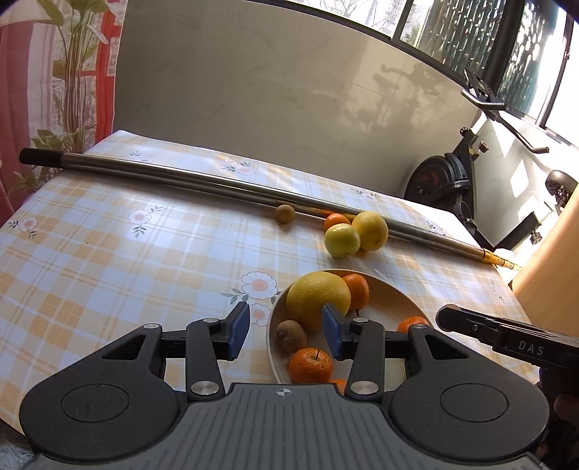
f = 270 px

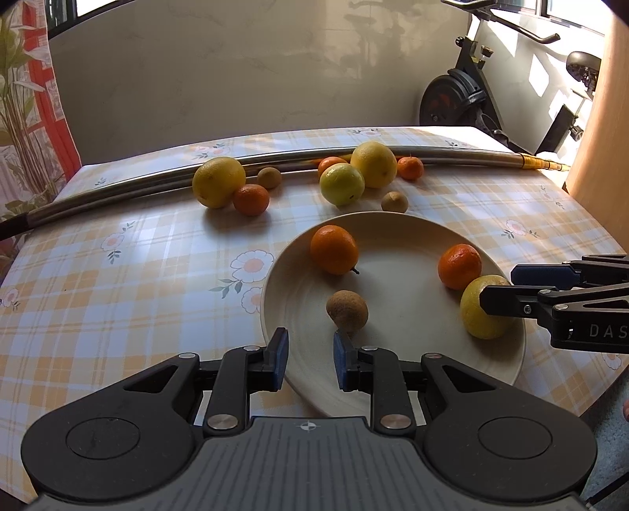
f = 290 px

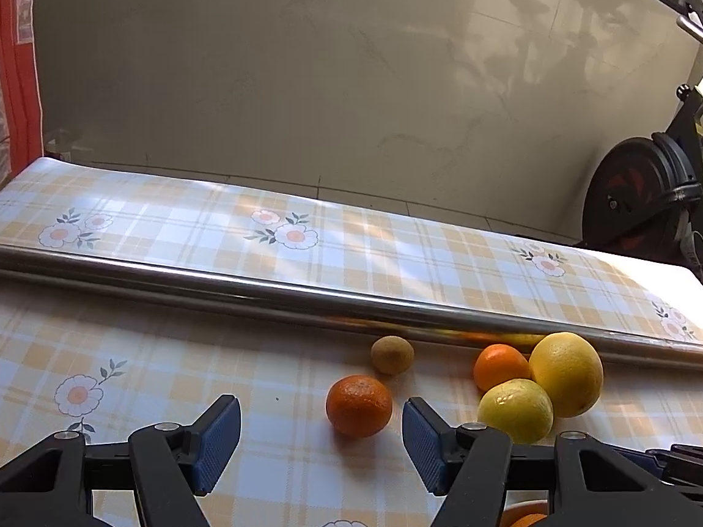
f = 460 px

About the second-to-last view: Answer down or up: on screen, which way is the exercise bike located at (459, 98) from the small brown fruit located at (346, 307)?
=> Up
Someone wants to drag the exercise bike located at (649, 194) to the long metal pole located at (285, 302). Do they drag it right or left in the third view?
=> Left
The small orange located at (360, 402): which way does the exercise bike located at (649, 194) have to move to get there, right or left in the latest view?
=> Left
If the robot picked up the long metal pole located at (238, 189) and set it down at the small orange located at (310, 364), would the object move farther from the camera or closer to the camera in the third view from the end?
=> Closer
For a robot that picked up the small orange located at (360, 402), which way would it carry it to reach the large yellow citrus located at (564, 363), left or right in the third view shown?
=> Right
